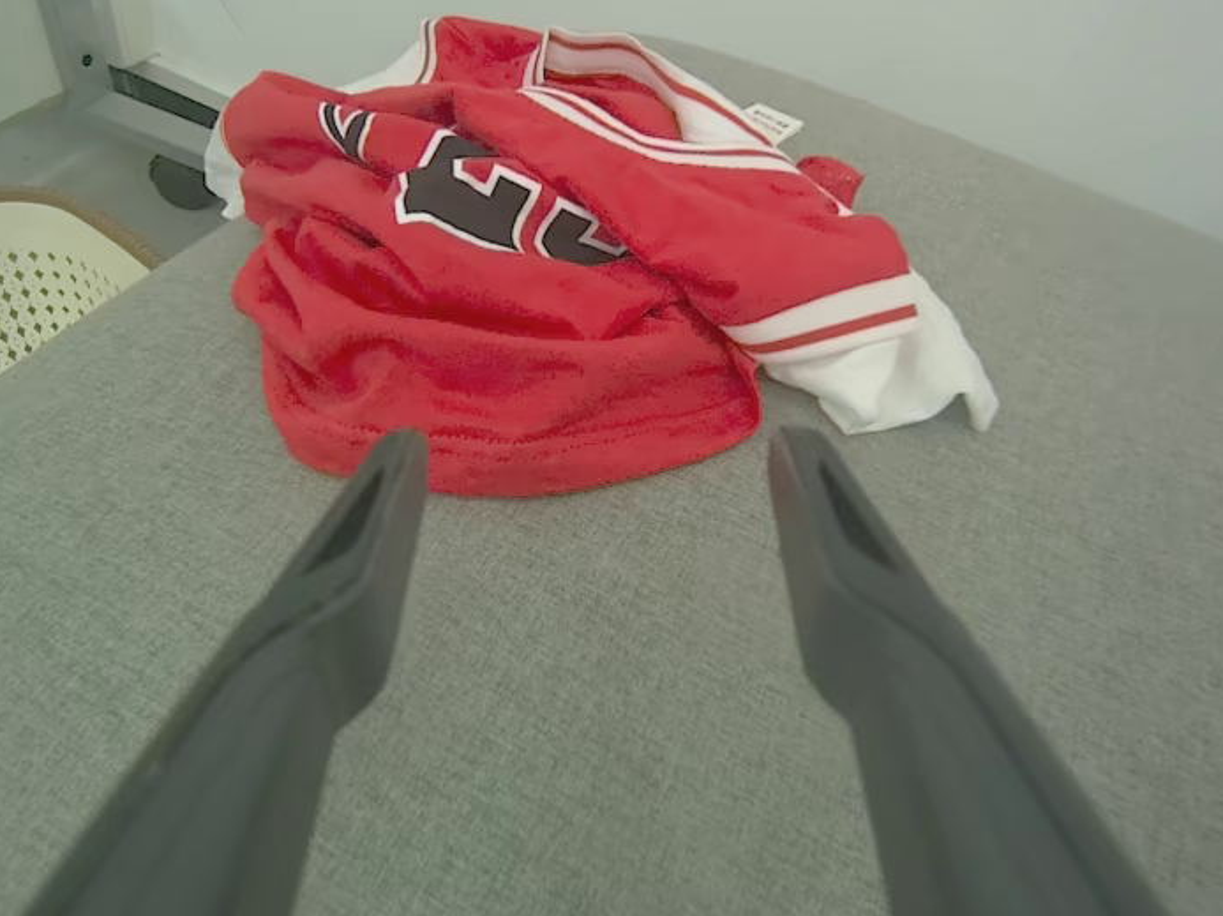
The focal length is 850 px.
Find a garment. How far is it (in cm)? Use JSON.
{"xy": [517, 346], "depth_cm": 21.7}
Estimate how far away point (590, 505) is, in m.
0.232
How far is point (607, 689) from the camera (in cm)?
20.1
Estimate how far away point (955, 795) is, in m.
0.063
